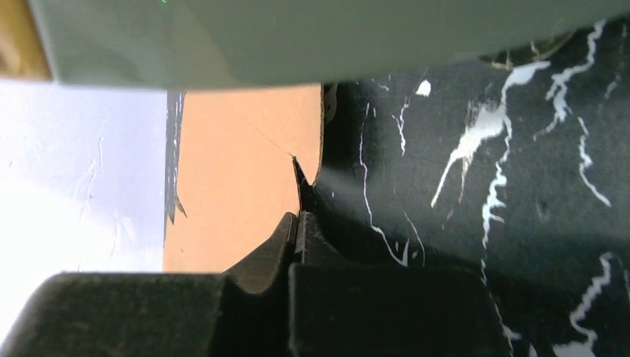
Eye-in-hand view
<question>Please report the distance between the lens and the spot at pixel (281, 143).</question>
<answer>From the lens, the spot at pixel (281, 143) is about 7.6 inches away.</answer>
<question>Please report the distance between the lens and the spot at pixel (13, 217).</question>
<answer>From the lens, the spot at pixel (13, 217) is about 21.7 inches away.</answer>
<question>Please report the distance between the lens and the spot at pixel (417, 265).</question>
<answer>From the lens, the spot at pixel (417, 265) is about 4.3 inches away.</answer>
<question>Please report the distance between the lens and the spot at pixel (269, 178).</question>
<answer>From the lens, the spot at pixel (269, 178) is about 8.2 inches away.</answer>
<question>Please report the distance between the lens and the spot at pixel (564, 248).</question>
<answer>From the lens, the spot at pixel (564, 248) is about 2.9 inches away.</answer>
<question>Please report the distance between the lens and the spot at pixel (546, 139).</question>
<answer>From the lens, the spot at pixel (546, 139) is about 3.0 inches away.</answer>
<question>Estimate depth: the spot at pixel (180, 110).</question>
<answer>The distance between the lens and the spot at pixel (180, 110) is 19.7 inches.</answer>
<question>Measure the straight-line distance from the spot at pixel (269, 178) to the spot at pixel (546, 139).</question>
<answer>distance from the spot at pixel (269, 178) to the spot at pixel (546, 139) is roughly 6.2 inches</answer>
